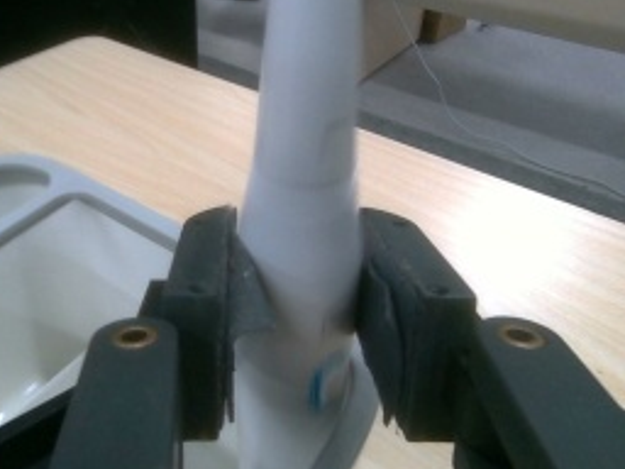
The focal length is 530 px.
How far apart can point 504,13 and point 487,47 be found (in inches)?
26.65

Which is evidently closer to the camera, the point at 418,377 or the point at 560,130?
the point at 418,377

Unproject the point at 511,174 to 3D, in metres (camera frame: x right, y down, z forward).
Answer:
(0.510, -0.157, 1.446)

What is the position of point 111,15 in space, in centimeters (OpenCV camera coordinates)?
(-41.7, -45.4, 103.8)

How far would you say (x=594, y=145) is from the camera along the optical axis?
157.7 cm

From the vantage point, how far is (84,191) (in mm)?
157

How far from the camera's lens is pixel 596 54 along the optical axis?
200.8cm

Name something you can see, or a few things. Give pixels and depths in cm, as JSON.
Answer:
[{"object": "white plastic faucet", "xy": [303, 167], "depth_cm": 8.6}]

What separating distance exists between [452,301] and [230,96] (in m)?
0.382

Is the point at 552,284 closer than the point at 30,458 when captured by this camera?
No

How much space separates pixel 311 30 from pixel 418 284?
4.2 centimetres

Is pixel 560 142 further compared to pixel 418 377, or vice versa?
pixel 560 142

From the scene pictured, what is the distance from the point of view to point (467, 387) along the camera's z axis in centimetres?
7.7

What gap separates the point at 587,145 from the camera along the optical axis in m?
1.574

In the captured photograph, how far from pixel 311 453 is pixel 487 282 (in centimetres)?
22.2

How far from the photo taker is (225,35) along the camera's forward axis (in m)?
1.938

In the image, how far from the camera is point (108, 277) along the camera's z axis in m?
0.183

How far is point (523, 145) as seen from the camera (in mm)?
1550
